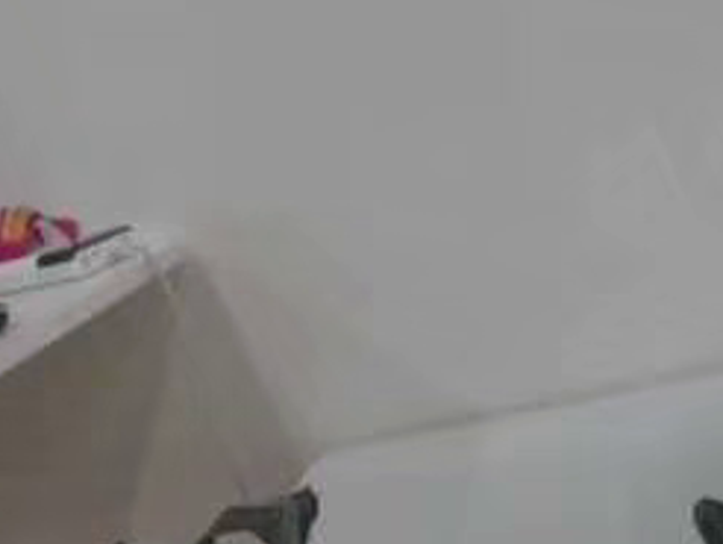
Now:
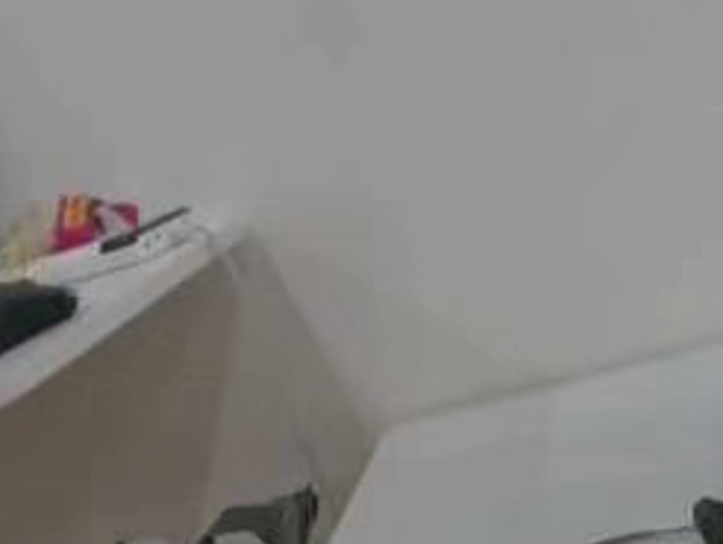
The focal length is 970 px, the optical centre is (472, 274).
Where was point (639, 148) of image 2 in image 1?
[576, 194]
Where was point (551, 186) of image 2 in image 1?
[489, 226]
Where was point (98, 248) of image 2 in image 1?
[35, 262]
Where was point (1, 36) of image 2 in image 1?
out of view
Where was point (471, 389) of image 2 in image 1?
[401, 420]
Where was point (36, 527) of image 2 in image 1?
out of view
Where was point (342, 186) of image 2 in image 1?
[284, 214]
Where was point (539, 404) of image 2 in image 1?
[466, 439]
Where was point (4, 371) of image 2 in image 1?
out of view
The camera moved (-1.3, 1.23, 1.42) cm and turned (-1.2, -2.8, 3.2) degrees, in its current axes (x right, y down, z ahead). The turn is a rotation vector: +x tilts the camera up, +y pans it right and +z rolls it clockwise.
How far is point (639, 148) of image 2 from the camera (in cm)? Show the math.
Same point in image 1: (576, 194)
Lens distortion: small
Corrected for the turn = (576, 194) rotated by (1.2, 2.8, -3.2) degrees = (619, 166)
Disparity in x = 619 - 639 = -20 px
Pixels from centre = 619 - 472 = 147 px
Depth = (focal length · move right - pixels from centre · move ahead) / disparity = (970 · (-1.3) - 147 · 1.42) / (-20) = (-1261 - 208.74) / (-20) = -1469.74 / (-20) = 73.5 cm
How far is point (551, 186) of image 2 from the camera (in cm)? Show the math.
Same point in image 1: (489, 226)
Lens distortion: small
Corrected for the turn = (489, 226) rotated by (1.2, 2.8, -3.2) degrees = (533, 203)
Disparity in x = 533 - 551 = -18 px
Pixels from centre = 533 - 472 = 61 px
Depth = (focal length · move right - pixels from centre · move ahead) / disparity = (970 · (-1.3) - 61 · 1.42) / (-18) = (-1261 - 86.62) / (-18) = -1347.62 / (-18) = 74.9 cm
